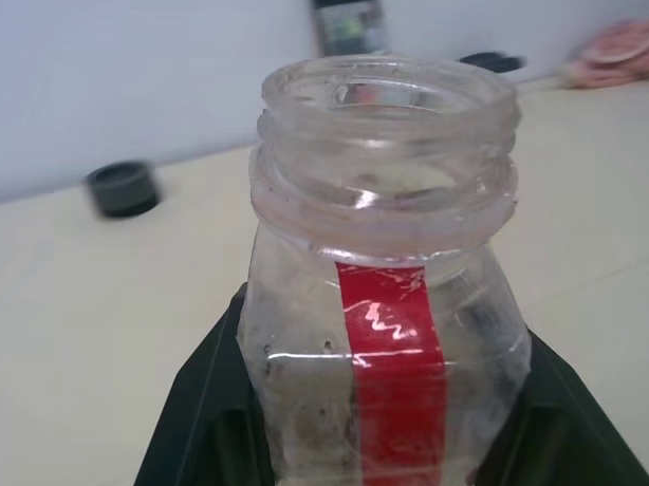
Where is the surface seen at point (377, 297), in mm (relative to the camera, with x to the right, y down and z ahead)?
(8, 8, 63)

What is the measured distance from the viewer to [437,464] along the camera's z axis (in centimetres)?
6.4

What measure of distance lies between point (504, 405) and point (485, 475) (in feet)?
0.05

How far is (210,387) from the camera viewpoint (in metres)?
0.06

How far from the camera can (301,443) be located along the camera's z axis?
64 mm

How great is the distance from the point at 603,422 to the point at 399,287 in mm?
36

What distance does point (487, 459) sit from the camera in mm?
65

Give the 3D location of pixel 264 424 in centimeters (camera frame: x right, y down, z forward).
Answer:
(-0.9, 2.8, 6.3)

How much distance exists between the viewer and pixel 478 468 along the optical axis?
0.216ft

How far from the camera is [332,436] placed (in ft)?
0.21

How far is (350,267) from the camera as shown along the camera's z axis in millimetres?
64

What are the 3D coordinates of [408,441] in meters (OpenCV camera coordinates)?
(0.013, 0.030, 0.062)

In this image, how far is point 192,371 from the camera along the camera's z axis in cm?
6.5

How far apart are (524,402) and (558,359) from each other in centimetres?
1.4

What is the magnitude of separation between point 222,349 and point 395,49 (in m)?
0.60

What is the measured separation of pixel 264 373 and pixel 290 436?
12mm

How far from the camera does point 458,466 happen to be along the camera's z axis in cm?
6.4
